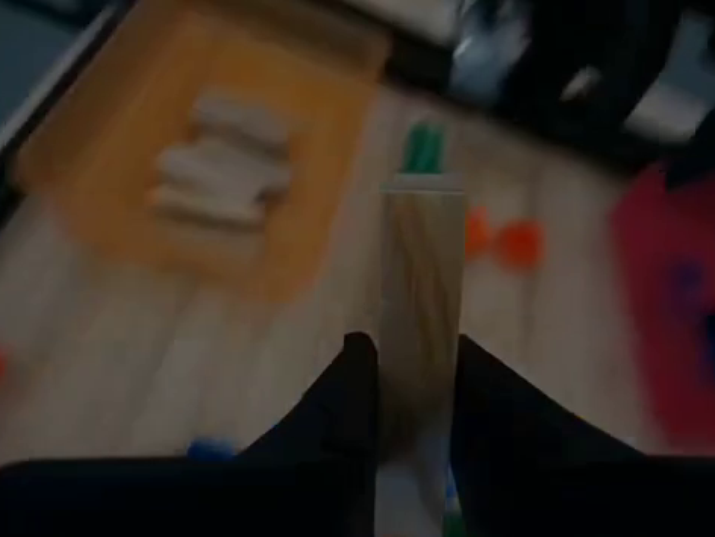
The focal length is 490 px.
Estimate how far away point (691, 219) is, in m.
0.521
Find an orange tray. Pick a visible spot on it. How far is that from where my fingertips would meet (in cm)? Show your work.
Where the fingertips would meet: at (417, 363), depth ≈ 11.0 cm
Orange tray: at (271, 52), depth ≈ 46.2 cm
Forward = object depth - fingertip depth = 46.2 - 11.0 = 35.2 cm
Right of the fingertips ≈ -10.4 cm
Down from the fingertips ≈ -23.2 cm
Total distance = sqrt(forward^2 + right^2 + down^2) = sqrt(35.2^2 + (-10.4)^2 + (-23.2)^2) = 43.4 cm
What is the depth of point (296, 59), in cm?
46.5
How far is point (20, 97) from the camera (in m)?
0.388
